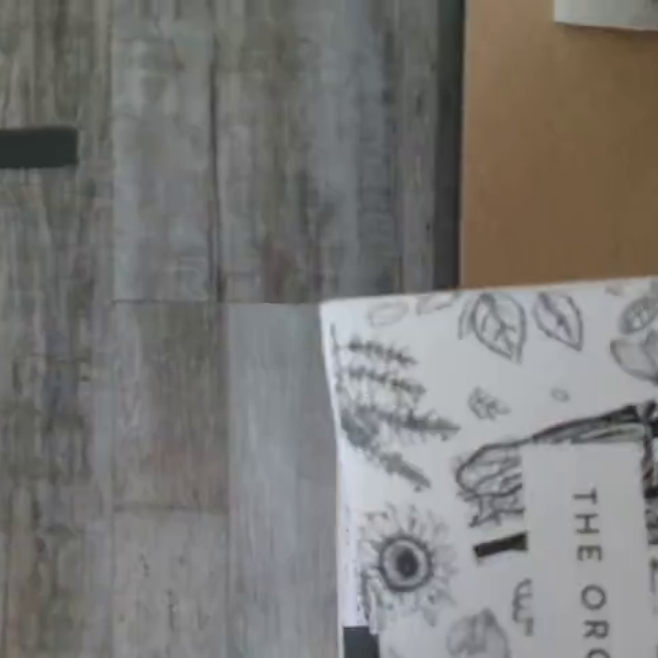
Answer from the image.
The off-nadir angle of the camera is 0 deg.
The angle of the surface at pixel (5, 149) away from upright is 89 deg.
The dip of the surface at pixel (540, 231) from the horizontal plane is 2 deg.
